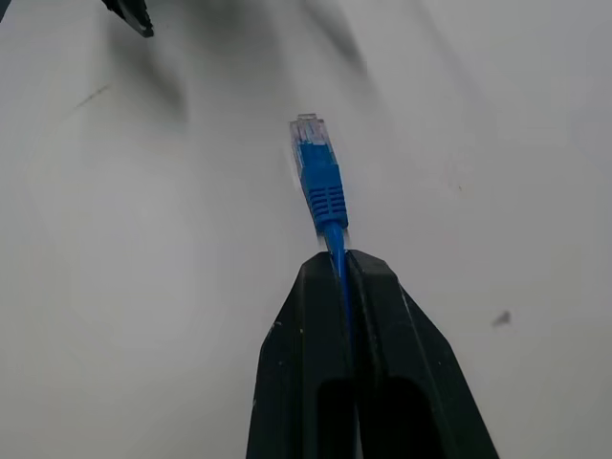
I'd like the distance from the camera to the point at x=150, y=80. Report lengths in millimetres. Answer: 136 millimetres.
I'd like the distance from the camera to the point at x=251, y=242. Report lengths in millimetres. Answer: 107 millimetres.
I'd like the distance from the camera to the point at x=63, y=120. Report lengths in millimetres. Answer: 125 millimetres.
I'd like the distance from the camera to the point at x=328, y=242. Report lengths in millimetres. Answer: 106 millimetres.
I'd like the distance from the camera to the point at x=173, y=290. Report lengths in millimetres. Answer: 99 millimetres.
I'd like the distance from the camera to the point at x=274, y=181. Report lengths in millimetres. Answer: 118 millimetres.
